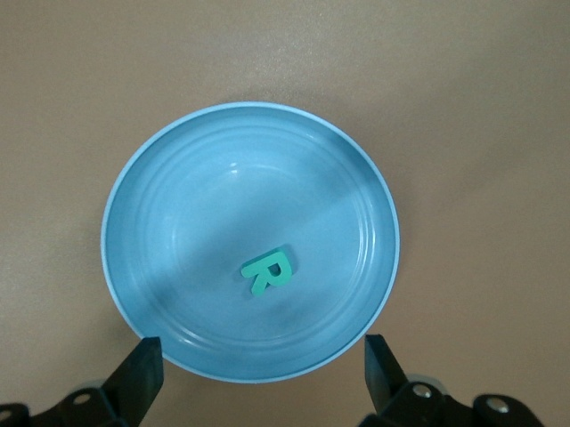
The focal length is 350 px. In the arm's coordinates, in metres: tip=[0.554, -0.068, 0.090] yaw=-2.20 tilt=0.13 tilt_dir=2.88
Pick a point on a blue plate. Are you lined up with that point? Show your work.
Blue plate: at (250, 239)
Where the gripper would land: (265, 271)
Error right in the image ≈ -0.009 m
Error up in the image ≈ 0.022 m
Image right, in the arm's axes = (cos(yaw), sin(yaw)) = (cos(-2.20), sin(-2.20)) = (-0.589, -0.808)
Image up, in the arm's axes = (-sin(yaw), cos(yaw)) = (0.808, -0.589)
Move = error right * image right + error up * image up = -0.009 * (-0.589, -0.808) + 0.022 * (0.808, -0.589) = (0.023, -0.006) m
Target = tip + move = (0.554, -0.068) + (0.023, -0.006) = (0.577, -0.074) m
Distance to move = sqrt(0.023^2 + (-0.006)^2) = 0.024 m
Lined up (within 0.02 m)? 0.024 >= 0.02, so no
